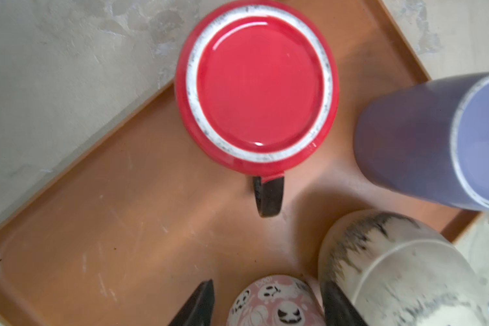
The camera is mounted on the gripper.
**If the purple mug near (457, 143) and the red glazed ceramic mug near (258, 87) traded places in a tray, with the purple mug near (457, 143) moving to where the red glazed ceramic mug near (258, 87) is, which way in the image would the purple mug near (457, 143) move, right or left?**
left

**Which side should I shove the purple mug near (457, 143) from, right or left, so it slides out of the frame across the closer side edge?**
left

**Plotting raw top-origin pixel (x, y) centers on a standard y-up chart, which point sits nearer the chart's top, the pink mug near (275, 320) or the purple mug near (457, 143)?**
the pink mug

